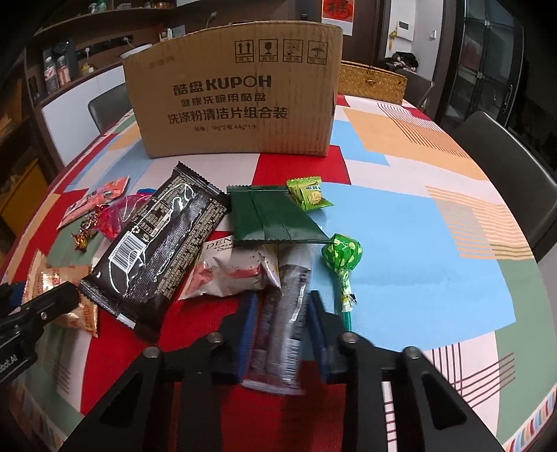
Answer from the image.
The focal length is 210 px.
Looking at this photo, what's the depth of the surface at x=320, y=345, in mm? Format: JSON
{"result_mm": 79}

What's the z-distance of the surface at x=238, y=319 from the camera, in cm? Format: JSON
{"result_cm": 9.2}

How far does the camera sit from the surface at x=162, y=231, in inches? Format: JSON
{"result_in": 5.0}

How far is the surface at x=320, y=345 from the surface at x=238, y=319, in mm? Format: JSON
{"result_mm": 38}

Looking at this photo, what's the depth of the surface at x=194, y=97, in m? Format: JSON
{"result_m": 0.171}

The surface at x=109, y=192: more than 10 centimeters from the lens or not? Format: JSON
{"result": true}

